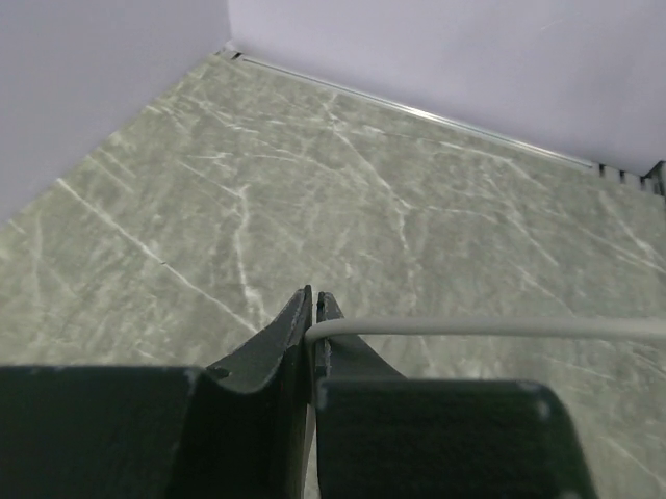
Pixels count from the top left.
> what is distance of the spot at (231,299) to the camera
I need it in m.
Approximately 0.395 m.
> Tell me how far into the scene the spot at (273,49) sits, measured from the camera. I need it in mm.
Close to 687 mm.
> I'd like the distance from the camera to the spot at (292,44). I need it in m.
Somewhere near 0.668 m.
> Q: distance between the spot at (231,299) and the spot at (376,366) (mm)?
They're about 331 mm apart.
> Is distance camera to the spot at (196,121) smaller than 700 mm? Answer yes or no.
yes
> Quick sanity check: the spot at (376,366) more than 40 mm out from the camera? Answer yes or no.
yes
